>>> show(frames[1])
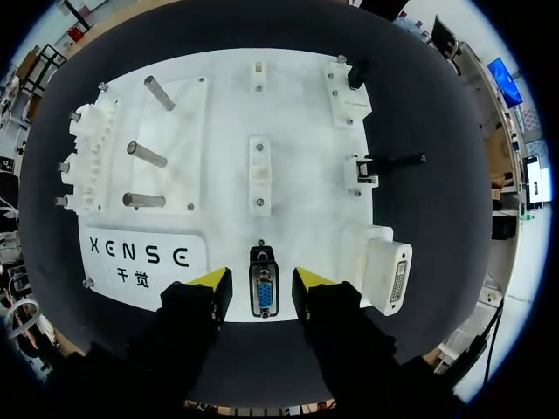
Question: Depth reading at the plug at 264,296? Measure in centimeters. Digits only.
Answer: 8.8

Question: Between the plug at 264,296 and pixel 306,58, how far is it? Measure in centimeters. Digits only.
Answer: 20.4

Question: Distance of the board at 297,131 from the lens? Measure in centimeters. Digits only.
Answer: 13.7

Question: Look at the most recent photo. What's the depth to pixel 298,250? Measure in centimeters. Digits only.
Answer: 13.6

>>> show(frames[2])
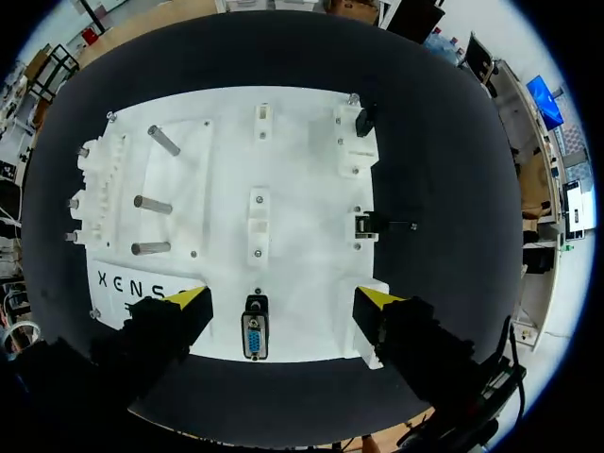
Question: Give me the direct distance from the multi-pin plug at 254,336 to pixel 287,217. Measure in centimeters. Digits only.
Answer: 8.9

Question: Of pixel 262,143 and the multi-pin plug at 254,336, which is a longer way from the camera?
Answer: pixel 262,143

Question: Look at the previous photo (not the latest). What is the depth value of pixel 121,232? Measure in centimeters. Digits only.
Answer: 12.3

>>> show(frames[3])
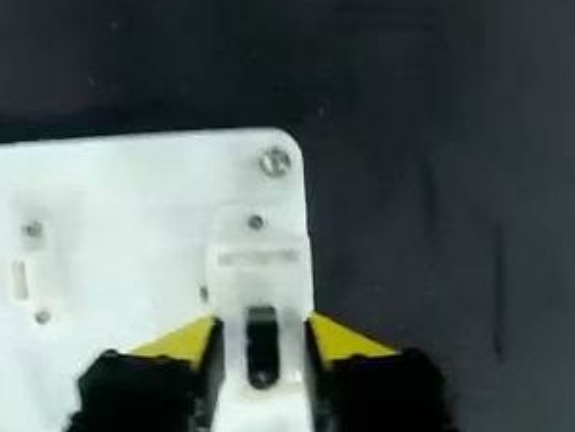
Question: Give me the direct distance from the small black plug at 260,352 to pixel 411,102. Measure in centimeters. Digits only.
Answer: 10.6

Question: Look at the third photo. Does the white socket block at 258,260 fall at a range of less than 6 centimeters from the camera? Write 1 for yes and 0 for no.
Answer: 0

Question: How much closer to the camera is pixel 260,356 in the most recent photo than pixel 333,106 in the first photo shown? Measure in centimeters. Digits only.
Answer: 3.5

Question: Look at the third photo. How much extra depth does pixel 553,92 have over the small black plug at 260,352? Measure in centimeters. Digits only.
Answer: 5.4

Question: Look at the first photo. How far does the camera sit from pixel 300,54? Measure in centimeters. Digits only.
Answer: 14.0

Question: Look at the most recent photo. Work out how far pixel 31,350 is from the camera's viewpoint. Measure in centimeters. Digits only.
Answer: 12.6

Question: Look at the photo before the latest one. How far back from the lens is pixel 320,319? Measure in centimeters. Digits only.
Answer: 15.0

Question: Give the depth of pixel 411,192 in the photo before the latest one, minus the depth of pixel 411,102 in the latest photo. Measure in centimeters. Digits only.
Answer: 2.8

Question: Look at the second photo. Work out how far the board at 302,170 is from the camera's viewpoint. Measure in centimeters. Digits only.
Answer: 15.7

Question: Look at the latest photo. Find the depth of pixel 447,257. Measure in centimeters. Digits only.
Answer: 14.9

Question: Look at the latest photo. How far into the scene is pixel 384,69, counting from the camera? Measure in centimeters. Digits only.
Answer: 14.4

